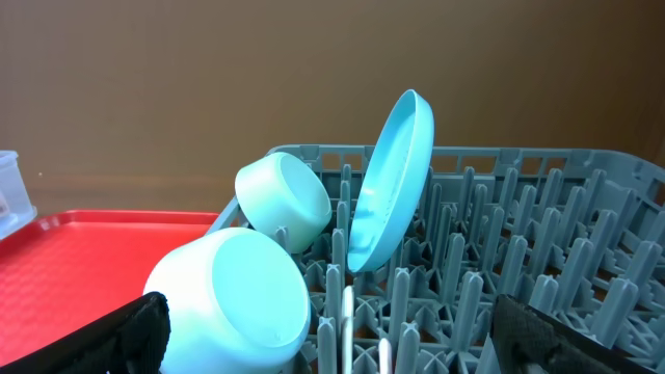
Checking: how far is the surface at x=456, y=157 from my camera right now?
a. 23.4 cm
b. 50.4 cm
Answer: b
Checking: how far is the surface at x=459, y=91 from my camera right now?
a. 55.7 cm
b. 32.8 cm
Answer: a
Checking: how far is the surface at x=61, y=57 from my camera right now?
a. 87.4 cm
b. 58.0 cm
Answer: b
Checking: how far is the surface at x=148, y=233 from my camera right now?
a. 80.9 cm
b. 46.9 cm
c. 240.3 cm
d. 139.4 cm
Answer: b
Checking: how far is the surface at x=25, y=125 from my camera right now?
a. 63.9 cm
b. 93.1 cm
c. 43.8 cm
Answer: a
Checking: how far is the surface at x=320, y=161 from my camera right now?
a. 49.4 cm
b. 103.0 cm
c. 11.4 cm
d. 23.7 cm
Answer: a
